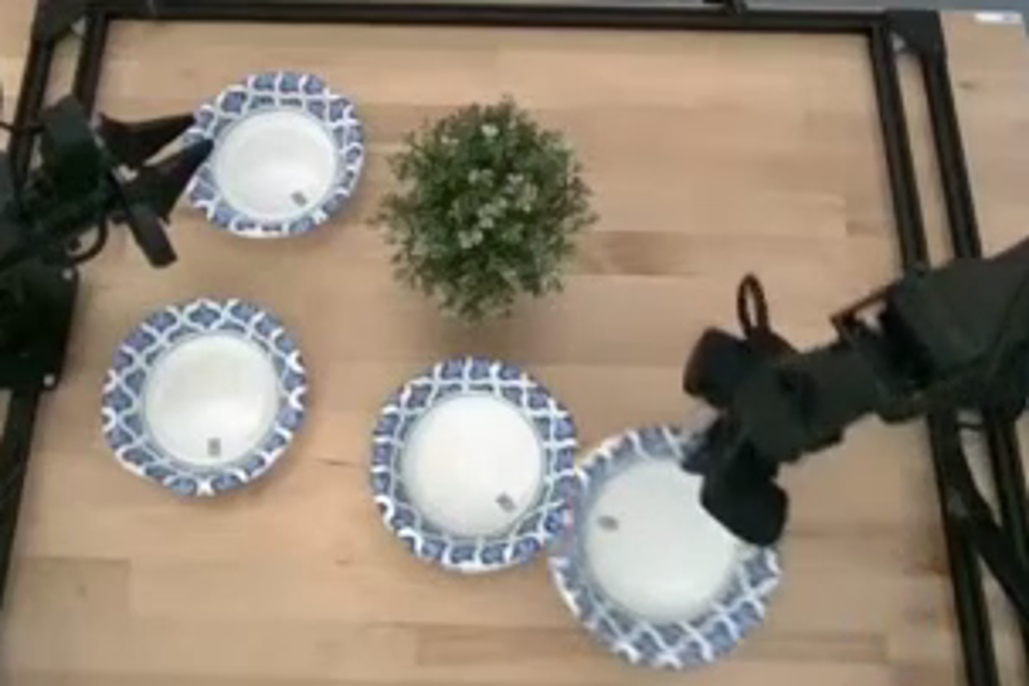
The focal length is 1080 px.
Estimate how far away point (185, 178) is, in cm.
92.4
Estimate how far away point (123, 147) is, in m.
0.933
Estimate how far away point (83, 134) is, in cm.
84.6
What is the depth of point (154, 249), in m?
0.862
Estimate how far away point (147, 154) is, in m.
0.952
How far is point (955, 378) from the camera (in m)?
0.695
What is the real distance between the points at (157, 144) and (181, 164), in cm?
5.2
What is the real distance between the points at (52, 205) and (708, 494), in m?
0.552
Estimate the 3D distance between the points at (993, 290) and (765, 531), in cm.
22.8
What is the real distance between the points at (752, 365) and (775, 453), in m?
0.069
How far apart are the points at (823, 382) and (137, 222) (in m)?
0.521
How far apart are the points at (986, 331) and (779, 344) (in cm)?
20.5
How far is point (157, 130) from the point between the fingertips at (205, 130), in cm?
4.0
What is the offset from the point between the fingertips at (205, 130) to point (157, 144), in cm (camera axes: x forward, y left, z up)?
0.4, 4.3, -1.2
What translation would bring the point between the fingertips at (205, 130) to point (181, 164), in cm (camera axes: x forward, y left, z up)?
-3.4, 1.2, -3.0
